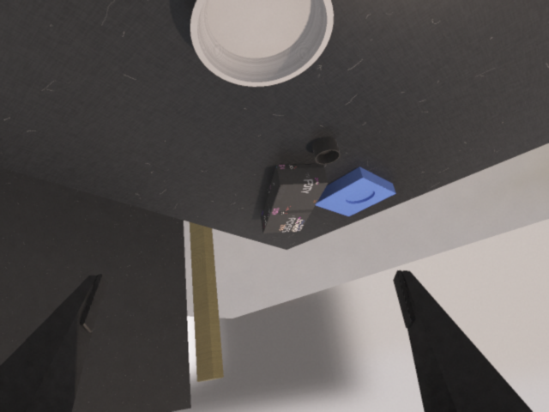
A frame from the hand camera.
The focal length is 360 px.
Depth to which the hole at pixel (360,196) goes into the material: 0.005 metres
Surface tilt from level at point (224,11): 0°
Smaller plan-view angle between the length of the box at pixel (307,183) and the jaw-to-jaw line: 79°
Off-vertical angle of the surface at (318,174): 0°
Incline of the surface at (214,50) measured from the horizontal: 64°
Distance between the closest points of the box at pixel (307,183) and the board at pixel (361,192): 0.007 metres
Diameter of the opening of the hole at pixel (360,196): 0.045 metres
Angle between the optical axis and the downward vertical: 64°
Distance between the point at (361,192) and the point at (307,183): 0.125 metres
